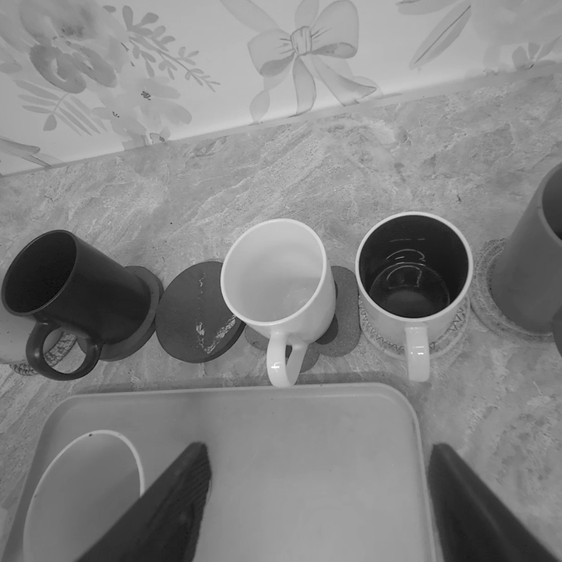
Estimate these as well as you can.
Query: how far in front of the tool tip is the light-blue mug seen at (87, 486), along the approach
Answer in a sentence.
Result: Ignoring sideways offset, the light-blue mug seen at (87, 486) is ahead of the fingertips along the gripper's axis by 7.9 cm.
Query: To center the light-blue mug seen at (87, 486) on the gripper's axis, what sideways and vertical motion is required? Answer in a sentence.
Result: The horizontal and vertical correction to target the light-blue mug seen at (87, 486) is 17.0 cm to the left and 13.8 cm down.
